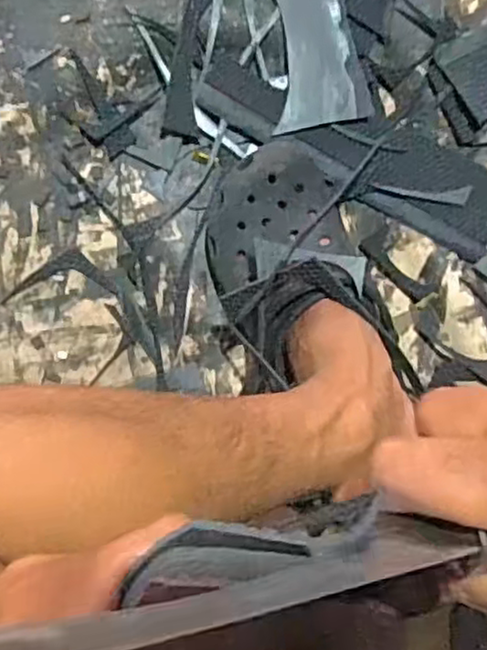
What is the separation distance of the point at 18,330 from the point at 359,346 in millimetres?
274

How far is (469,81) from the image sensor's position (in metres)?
0.530

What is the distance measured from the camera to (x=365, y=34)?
0.530 meters

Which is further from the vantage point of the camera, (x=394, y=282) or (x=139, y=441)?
(x=394, y=282)

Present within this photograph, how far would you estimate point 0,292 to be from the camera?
1.807ft

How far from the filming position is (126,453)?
28.8cm

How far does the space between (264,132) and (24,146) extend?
0.632 ft

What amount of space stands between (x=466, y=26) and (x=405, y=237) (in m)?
0.175

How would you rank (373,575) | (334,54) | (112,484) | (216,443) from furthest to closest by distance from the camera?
1. (334,54)
2. (216,443)
3. (112,484)
4. (373,575)

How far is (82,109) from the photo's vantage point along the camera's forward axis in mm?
542

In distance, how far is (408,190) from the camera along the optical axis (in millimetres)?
542

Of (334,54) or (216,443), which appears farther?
(334,54)

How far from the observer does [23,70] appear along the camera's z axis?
53.7 cm

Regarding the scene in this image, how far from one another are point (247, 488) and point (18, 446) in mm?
135

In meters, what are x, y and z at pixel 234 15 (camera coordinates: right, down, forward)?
(-0.007, -0.247, 0.533)

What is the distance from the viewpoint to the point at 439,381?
555 millimetres

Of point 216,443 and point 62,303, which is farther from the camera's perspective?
point 62,303

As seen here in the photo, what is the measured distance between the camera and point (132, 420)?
306mm

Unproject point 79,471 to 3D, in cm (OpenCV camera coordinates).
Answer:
(-6.3, 5.6, 27.0)

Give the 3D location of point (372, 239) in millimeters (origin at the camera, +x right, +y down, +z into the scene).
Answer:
(104, -69, 548)

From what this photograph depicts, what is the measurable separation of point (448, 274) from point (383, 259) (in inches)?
2.09

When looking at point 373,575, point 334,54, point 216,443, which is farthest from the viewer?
point 334,54

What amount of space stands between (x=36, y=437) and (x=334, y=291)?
0.822 feet
